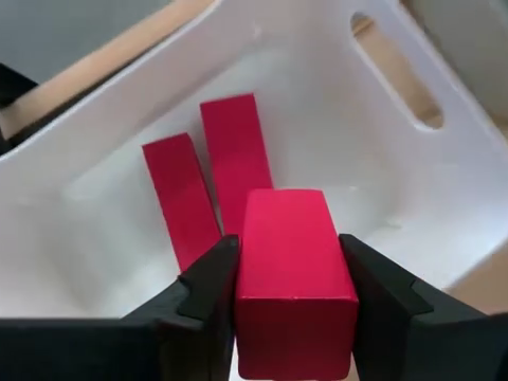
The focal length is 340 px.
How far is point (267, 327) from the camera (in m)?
0.080
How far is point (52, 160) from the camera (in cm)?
15.5
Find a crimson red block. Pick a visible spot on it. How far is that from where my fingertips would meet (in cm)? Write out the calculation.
Where the fingertips would meet: at (289, 253), depth ≈ 11.0 cm
Crimson red block: at (295, 306), depth ≈ 7.8 cm
Forward = object depth - fingertip depth = 7.8 - 11.0 = -3.2 cm
Right of the fingertips ≈ -0.1 cm
Down from the fingertips ≈ 0.7 cm
Total distance = sqrt(forward^2 + right^2 + down^2) = sqrt((-3.2)^2 + (-0.1)^2 + 0.7^2) = 3.3 cm
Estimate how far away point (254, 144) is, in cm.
17.9
